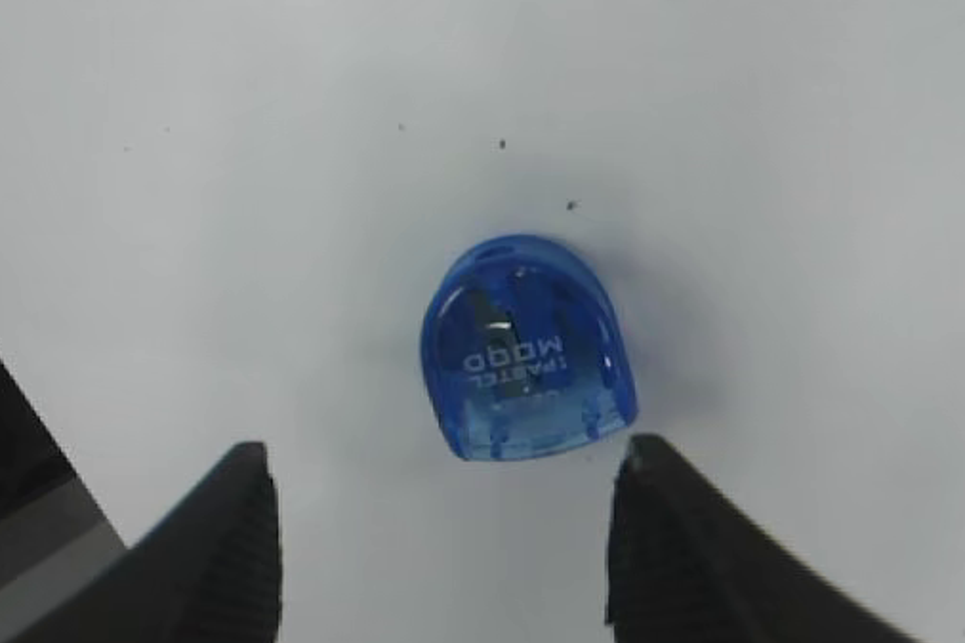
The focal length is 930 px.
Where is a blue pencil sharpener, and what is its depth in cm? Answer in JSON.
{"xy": [527, 373], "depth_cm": 16.7}
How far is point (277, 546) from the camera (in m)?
0.116
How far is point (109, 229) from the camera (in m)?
0.192
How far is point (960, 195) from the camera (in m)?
0.167
